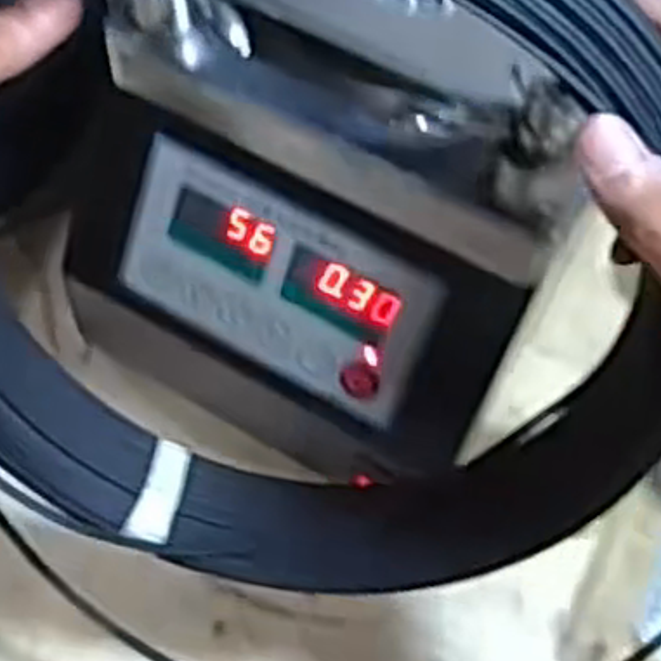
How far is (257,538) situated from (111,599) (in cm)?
15.7

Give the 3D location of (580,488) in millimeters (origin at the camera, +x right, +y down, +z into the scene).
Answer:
(92, 57, 468)

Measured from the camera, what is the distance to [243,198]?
556 millimetres

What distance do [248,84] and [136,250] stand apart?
0.11 m

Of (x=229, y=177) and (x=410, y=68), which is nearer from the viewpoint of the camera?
(x=410, y=68)

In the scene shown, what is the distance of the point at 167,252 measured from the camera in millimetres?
583

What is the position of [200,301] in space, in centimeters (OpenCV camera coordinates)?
(-6.3, -1.5, 58.7)

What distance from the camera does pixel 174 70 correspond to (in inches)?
20.72

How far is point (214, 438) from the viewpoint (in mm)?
673

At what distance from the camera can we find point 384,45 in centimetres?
48.6

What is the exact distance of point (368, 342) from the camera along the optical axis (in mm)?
560

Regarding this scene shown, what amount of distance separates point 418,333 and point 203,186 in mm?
120

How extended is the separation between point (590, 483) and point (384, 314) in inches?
5.17

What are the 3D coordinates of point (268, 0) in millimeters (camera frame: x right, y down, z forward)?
(-26, -138, 497)

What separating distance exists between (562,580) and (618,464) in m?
0.23

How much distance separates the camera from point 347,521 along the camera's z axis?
1.694 feet

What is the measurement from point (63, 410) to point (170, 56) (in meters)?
0.16

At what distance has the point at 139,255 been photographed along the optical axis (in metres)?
0.59

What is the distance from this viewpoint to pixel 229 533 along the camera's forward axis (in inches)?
20.20
